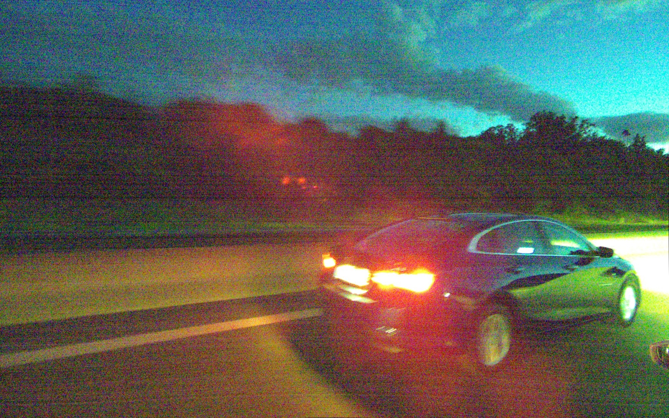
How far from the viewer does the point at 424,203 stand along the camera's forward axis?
4187 cm

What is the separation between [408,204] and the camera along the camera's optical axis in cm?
3910

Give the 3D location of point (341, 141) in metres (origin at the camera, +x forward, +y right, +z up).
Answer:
(47.06, 0.56, 9.19)

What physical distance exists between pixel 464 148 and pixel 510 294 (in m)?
64.7

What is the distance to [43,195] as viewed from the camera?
22688mm

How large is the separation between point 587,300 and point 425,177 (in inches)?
1757

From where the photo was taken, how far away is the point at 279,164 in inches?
1475

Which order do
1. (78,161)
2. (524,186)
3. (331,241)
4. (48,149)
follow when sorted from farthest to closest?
(524,186), (48,149), (78,161), (331,241)

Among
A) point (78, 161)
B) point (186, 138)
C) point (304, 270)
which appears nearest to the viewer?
point (304, 270)

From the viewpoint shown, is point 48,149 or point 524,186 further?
point 524,186

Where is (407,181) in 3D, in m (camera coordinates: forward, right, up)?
(40.71, 8.37, 3.44)

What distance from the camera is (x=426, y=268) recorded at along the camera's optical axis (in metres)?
2.80

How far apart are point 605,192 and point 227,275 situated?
98789 mm

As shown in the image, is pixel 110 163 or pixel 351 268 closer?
pixel 351 268

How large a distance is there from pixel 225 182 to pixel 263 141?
9.67m

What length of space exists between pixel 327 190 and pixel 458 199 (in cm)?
1919

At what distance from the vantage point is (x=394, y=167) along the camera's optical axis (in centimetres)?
4836

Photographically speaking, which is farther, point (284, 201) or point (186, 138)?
point (186, 138)

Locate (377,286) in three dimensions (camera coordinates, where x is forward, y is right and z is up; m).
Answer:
(2.54, 0.30, -0.53)

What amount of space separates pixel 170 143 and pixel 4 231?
42.0ft

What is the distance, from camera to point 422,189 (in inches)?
1678

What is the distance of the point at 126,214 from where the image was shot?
944 inches

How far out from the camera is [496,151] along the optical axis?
230 feet
